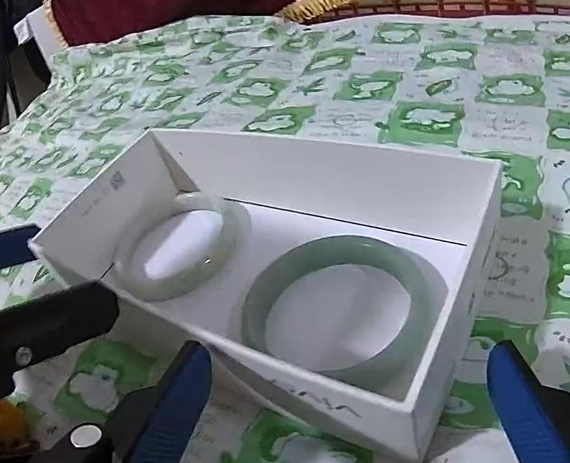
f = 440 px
Camera distance of the point at [79, 41], in cm? Answer in JSON.
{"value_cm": 55}
distance camera the point at [277, 426]
[cm] Answer in JSON.
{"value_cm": 14}
distance from camera to the point at [19, 0], in cm? Answer in JSON.
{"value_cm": 78}
Looking at this photo, what's the depth of the point at [356, 117], in cm? Answer in JSON.
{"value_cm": 26}
Determine whether the point at [480, 146] is positioned at a distance of less than 10cm from the camera. Answer in JSON.
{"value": false}
how far is it the point at [79, 41] to the point at [480, 146]
[cm] Answer in JSON.
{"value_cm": 58}
Give me the range from the camera to the point at [395, 262]. [cm] Answer in JSON.
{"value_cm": 17}
